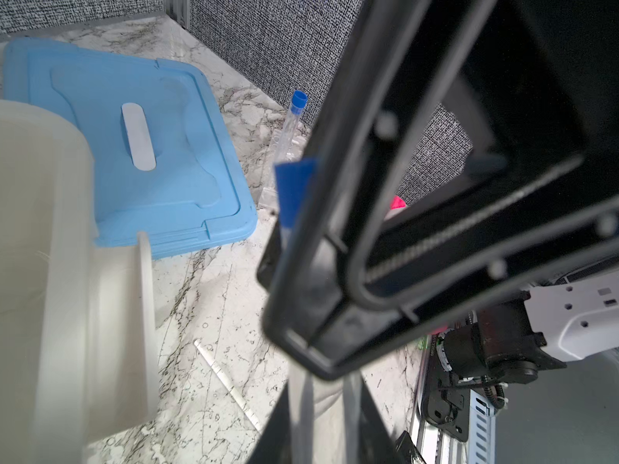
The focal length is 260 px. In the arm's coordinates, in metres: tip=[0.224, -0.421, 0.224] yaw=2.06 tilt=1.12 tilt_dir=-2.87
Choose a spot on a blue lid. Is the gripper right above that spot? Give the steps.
Blue lid: pixel (187, 202)
Going straight down, the gripper lands at: (229, 416)
Offset right in the picture ≈ -0.095 m
Offset up in the picture ≈ 0.213 m
Picture right, in the arm's axes = (cos(yaw), sin(yaw)) = (cos(2.06), sin(2.06)) = (-0.470, 0.883)
Picture up, in the arm's axes = (-sin(yaw), cos(yaw)) = (-0.883, -0.470)
Move = offset right × picture right + offset up × picture up = -0.095 × (-0.470, 0.883) + 0.213 × (-0.883, -0.470) = (-0.143, -0.184) m
Goal = tip + move = (0.224, -0.421) + (-0.143, -0.184) = (0.081, -0.605) m
Distance to move = √((-0.143)² + (-0.184)²) = 0.233 m
Lined up (within 0.02 m)? 0.233 ≥ 0.02, so no
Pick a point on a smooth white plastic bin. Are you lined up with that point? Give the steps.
Smooth white plastic bin: pixel (50, 358)
Going straight down, the gripper lands at: (229, 416)
Offset right in the picture ≈ -0.095 m
Offset up in the picture ≈ 0.011 m
Picture right, in the arm's axes = (cos(yaw), sin(yaw)) = (cos(2.06), sin(2.06)) = (-0.470, 0.883)
Picture up, in the arm's axes = (-sin(yaw), cos(yaw)) = (-0.883, -0.470)
Move = offset right × picture right + offset up × picture up = -0.095 × (-0.470, 0.883) + 0.011 × (-0.883, -0.470) = (0.035, -0.089) m
Goal = tip + move = (0.224, -0.421) + (0.035, -0.089) = (0.259, -0.510) m
Distance to move = √(0.035² + (-0.089)²) = 0.096 m
Lined up (within 0.02 m)? 0.096 ≥ 0.02, so no
